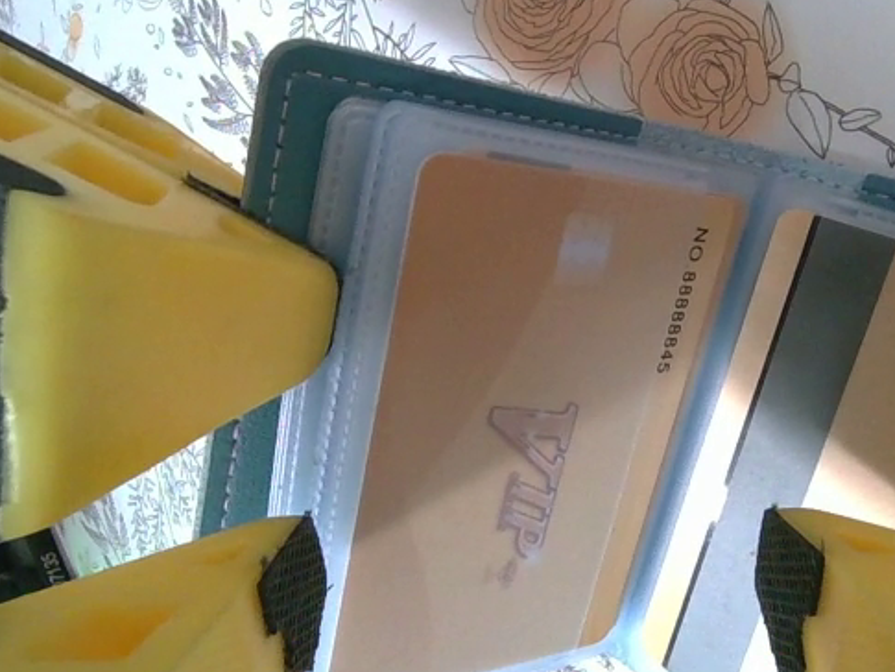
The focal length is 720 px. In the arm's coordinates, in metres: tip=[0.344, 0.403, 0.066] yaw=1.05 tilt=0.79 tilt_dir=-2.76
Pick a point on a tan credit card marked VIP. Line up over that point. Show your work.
Tan credit card marked VIP: pixel (528, 436)
Where the gripper would land: (694, 471)
Offset right in the picture ≈ -0.012 m
Offset up in the picture ≈ 0.011 m
Picture right, in the arm's axes = (cos(yaw), sin(yaw)) = (cos(1.05), sin(1.05)) = (0.498, 0.867)
Picture up, in the arm's axes = (-sin(yaw), cos(yaw)) = (-0.867, 0.498)
Move = offset right × picture right + offset up × picture up = -0.012 × (0.498, 0.867) + 0.011 × (-0.867, 0.498) = (-0.016, -0.005) m
Target = tip + move = (0.344, 0.403) + (-0.016, -0.005) = (0.328, 0.398) m
Distance to move = √((-0.016)² + (-0.005)²) = 0.017 m
Already lined up (within 0.02 m)? 0.017 < 0.02, so yes
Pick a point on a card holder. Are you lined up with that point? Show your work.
Card holder: pixel (296, 106)
Where the gripper would land: (694, 471)
Offset right in the picture ≈ -0.017 m
Offset up in the picture ≈ 0.056 m
Picture right, in the arm's axes = (cos(yaw), sin(yaw)) = (cos(1.05), sin(1.05)) = (0.498, 0.867)
Picture up, in the arm's axes = (-sin(yaw), cos(yaw)) = (-0.867, 0.498)
Move = offset right × picture right + offset up × picture up = -0.017 × (0.498, 0.867) + 0.056 × (-0.867, 0.498) = (-0.057, 0.013) m
Target = tip + move = (0.344, 0.403) + (-0.057, 0.013) = (0.287, 0.416) m
Distance to move = √((-0.057)² + 0.013²) = 0.058 m
Lined up (within 0.02 m)? 0.058 ≥ 0.02, so no
